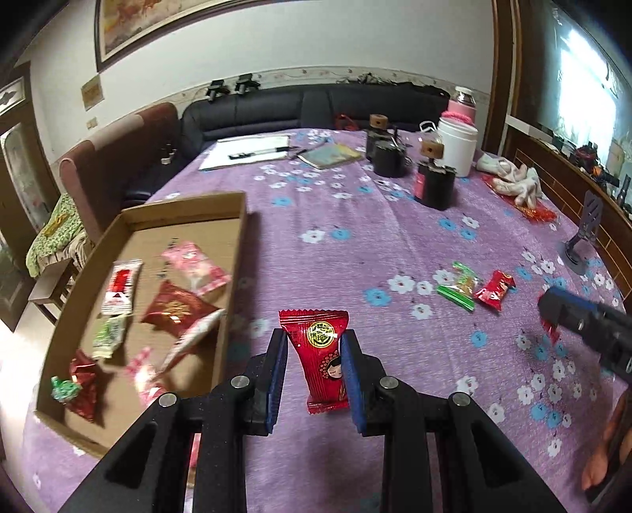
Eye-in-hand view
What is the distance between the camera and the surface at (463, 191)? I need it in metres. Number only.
0.321

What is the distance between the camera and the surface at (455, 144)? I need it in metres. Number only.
0.349

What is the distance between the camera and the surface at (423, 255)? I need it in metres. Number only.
0.247

